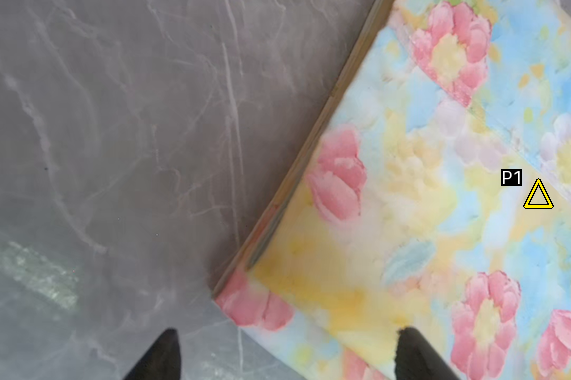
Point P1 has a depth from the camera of 18.7 cm.
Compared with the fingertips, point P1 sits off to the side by 13.3 cm to the right.
